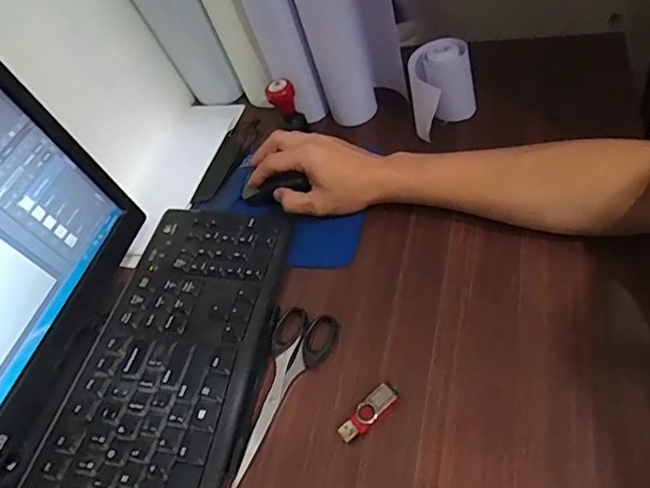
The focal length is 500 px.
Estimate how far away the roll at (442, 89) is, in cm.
56.9
